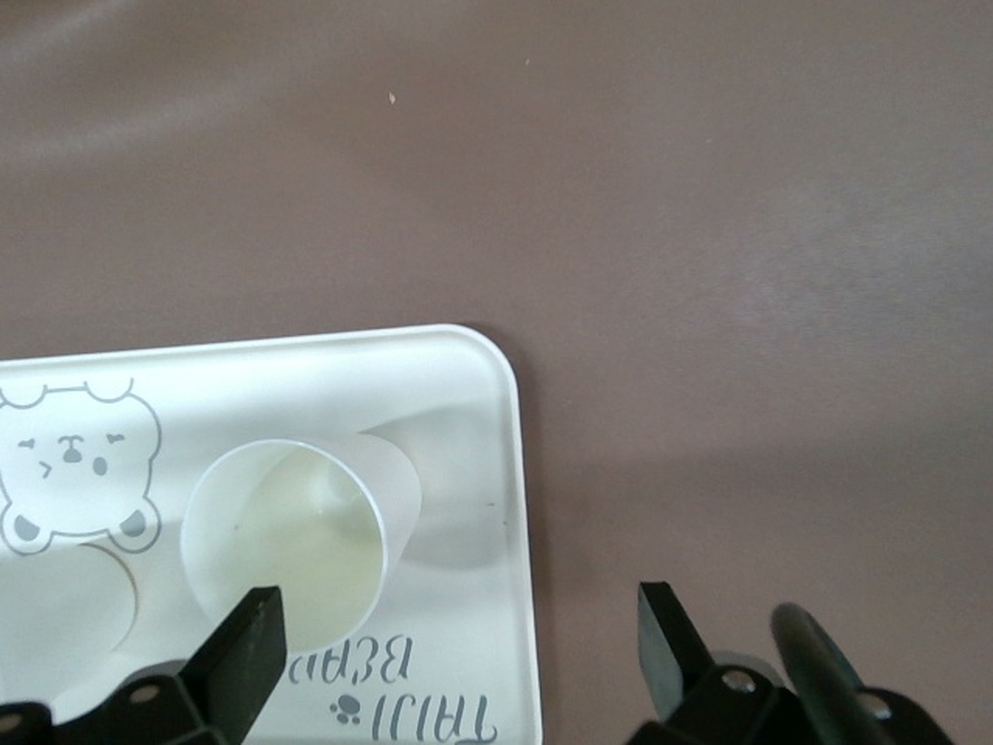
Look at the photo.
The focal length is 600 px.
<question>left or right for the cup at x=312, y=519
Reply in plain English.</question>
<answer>Easy: left.</answer>
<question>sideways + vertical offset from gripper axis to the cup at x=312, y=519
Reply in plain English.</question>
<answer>Move the gripper 3.1 in to the left and 0.9 in down.</answer>
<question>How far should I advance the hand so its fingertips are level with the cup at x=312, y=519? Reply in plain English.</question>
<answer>That'd be 4.9 in.</answer>
